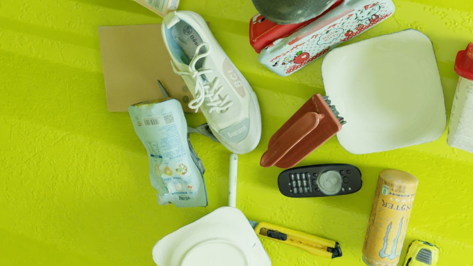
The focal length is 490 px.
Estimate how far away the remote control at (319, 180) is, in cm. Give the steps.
Opposite edges: (277, 184), (361, 176)
Actual size across the line of sight: about 13.2 cm
Size in pixels = sqrt((361 - 277)^2 + (184 - 176)^2) = 84 px
Depth = focal length * actual size / size in pixels = 490 * 13.2 / 84 = 77.0 cm
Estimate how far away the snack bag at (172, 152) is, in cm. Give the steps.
Opposite edges: (152, 101), (186, 207)
Actual size across the line of sight: about 18.6 cm
Size in pixels = sqrt((186 - 152)^2 + (207 - 101)^2) = 111 px
Depth = focal length * actual size / size in pixels = 490 * 18.6 / 111 = 82.1 cm
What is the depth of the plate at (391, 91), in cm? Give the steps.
Opposite edges: (325, 94), (438, 67)
Actual size across the line of sight: about 16.7 cm
Size in pixels = sqrt((438 - 325)^2 + (94 - 67)^2) = 116 px
Depth = focal length * actual size / size in pixels = 490 * 16.7 / 116 = 70.5 cm
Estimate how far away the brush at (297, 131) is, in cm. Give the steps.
Opposite edges: (260, 165), (330, 101)
Actual size across the line of sight: about 14.1 cm
Size in pixels = sqrt((330 - 260)^2 + (165 - 101)^2) = 95 px
Depth = focal length * actual size / size in pixels = 490 * 14.1 / 95 = 72.7 cm
